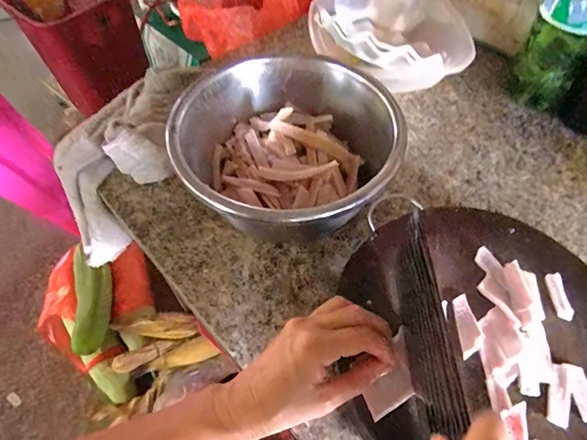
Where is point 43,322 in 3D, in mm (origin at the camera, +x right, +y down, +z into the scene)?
(-619, 255, 1040)

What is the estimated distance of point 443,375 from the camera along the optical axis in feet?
1.083

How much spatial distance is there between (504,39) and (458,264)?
0.422 meters

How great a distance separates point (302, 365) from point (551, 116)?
495mm

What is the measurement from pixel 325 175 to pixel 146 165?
207mm

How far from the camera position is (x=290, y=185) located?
44.5cm

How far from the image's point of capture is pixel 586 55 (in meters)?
0.478

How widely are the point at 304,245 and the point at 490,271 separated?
0.606 ft

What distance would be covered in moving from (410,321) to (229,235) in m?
0.212

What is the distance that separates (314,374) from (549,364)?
0.195 meters

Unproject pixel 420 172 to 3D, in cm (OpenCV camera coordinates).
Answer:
(15.6, -5.8, 49.9)

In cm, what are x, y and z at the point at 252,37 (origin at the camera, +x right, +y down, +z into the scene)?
(-6.7, -29.6, 67.1)

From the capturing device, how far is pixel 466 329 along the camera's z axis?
34.7 centimetres

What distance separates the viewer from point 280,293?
415 mm

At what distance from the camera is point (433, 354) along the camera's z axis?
0.339 meters

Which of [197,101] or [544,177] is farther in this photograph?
[544,177]

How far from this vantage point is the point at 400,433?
335 millimetres

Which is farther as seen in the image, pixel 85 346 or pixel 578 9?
pixel 85 346

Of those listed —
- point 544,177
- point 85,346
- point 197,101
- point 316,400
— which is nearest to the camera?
point 316,400

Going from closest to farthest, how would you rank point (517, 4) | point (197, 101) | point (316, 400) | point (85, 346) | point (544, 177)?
1. point (316, 400)
2. point (197, 101)
3. point (544, 177)
4. point (517, 4)
5. point (85, 346)

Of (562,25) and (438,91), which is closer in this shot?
(562,25)

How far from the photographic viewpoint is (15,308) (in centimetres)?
115.3

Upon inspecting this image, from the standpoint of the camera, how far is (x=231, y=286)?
1.375ft
